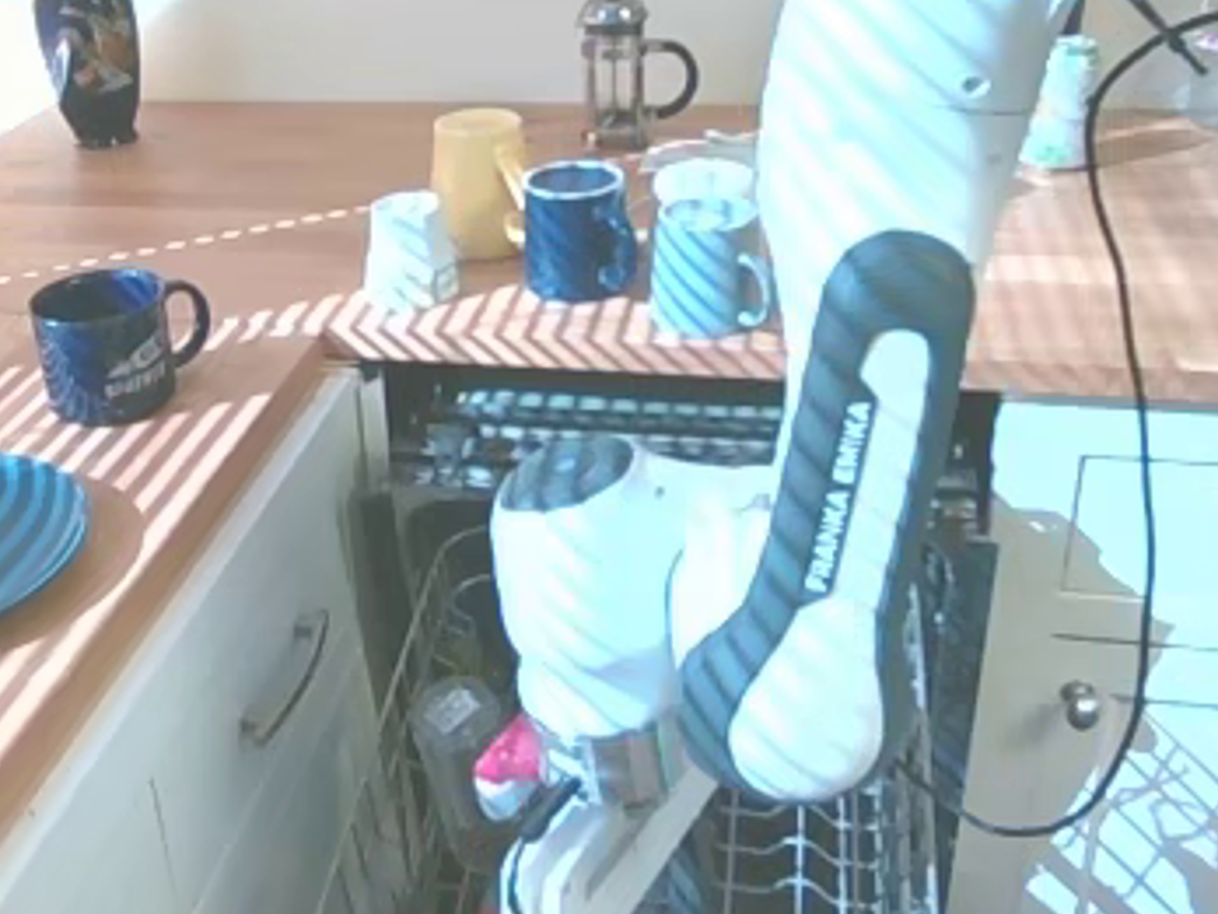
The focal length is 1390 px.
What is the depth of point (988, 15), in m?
0.519
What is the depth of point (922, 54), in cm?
52.5
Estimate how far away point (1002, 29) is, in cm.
52.2
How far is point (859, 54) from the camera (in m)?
0.535
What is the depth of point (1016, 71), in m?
0.532
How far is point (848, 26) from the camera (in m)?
0.535
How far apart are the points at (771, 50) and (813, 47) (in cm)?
3.0
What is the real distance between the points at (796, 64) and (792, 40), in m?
0.010
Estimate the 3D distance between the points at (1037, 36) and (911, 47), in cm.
5.1
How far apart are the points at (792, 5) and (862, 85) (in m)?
0.048
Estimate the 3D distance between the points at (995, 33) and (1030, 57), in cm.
2.3
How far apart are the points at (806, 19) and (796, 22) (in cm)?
0.7
